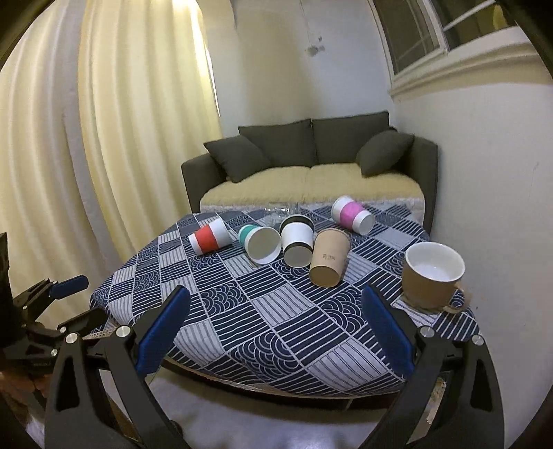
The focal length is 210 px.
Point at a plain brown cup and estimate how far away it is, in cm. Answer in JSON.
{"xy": [329, 258], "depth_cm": 31.7}
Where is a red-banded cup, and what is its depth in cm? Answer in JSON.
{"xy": [209, 237], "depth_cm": 46.9}
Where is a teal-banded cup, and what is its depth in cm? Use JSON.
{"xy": [260, 239], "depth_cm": 40.8}
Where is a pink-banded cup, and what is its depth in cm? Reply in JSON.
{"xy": [352, 215], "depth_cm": 45.1}
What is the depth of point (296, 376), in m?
0.220
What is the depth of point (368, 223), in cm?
44.5
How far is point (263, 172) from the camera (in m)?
1.297
